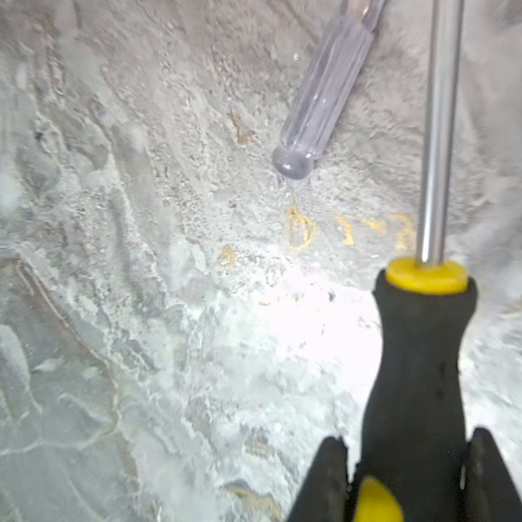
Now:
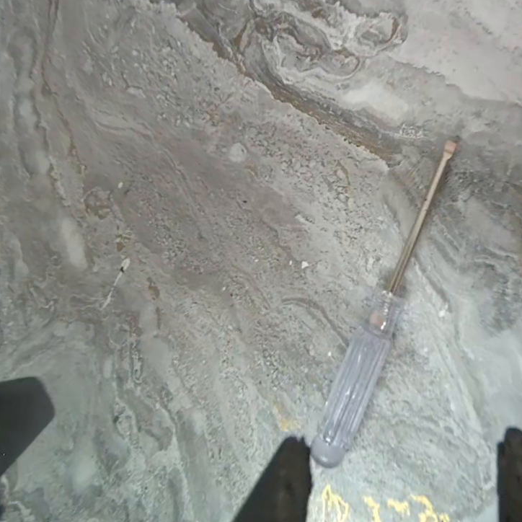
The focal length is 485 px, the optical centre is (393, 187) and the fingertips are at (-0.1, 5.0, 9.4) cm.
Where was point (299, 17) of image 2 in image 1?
out of view
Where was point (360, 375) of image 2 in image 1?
[333, 73]
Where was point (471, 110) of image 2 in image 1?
out of view
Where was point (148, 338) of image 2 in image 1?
[68, 41]
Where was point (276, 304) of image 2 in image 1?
out of view
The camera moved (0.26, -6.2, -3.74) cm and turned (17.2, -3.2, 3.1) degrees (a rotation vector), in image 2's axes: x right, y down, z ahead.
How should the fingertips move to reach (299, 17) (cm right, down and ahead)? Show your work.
In image 1: out of view, so can't triangulate
Estimated depth ≈ 27.0 cm
Right of the camera ≈ -5.2 cm
Down from the camera ≈ -8.9 cm
Offset = (right, down, depth) - fingertips = (-5.2, -8.9, 27.0) - (-0.1, 5.0, 9.4) = (-5.1, -13.9, 17.6) cm
Between the fingers? no
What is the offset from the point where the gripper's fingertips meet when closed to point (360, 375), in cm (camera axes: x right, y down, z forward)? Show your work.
In image 1: (333, 73)
Lens distortion: small, but non-square pixels can throw off triangulation
Estimated depth ≈ 22.2 cm
Right of the camera ≈ -1.5 cm
Down from the camera ≈ 8.1 cm
Offset = (right, down, depth) - fingertips = (-1.5, 8.1, 22.2) - (-0.1, 5.0, 9.4) = (-1.4, 3.1, 12.8) cm
Between the fingers? no
